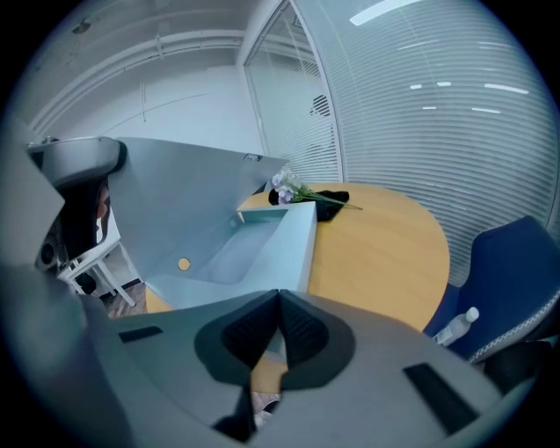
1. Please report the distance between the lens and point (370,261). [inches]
7.4 in.
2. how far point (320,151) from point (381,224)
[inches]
30.4 in.
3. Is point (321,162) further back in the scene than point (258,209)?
Yes.
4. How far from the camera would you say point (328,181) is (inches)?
35.4 in.
